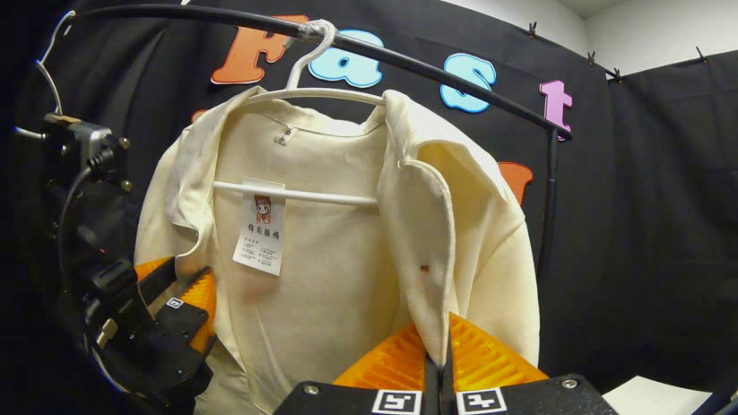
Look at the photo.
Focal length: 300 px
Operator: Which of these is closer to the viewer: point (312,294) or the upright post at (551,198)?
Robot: point (312,294)
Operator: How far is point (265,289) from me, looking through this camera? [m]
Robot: 0.246 m
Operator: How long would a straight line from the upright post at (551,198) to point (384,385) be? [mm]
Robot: 445 mm
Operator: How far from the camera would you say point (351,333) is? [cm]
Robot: 22.6 cm
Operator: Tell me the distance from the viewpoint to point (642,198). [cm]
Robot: 79.6 cm
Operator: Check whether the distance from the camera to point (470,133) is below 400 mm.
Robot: no
